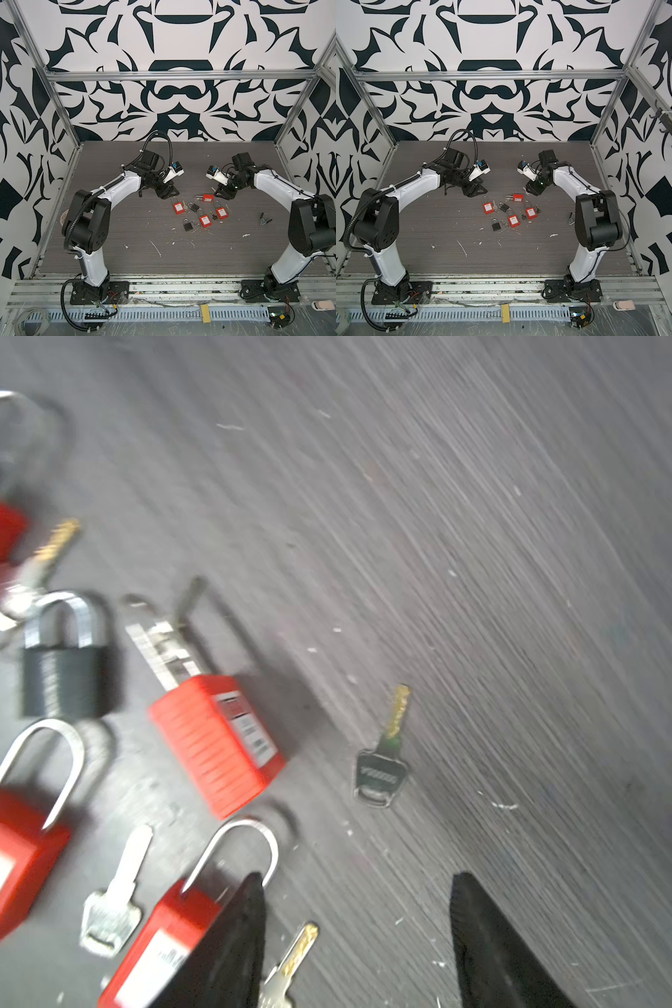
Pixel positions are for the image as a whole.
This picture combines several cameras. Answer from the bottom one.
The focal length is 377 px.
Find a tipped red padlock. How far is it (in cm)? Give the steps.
Location: (221, 744)
Edges: (154, 721), (224, 676)
Apparent span = √((224 - 154)² + (721 - 676)²) = 83 px
Real span ≈ 3.0 cm
Depth = focal length · real span / apparent span = 377 · 3.0 / 83 = 13.6 cm
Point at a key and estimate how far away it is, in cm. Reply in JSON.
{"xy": [380, 763], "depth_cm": 17.2}
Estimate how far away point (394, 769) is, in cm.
17.2
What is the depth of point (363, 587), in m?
0.172
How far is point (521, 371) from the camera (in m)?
0.176
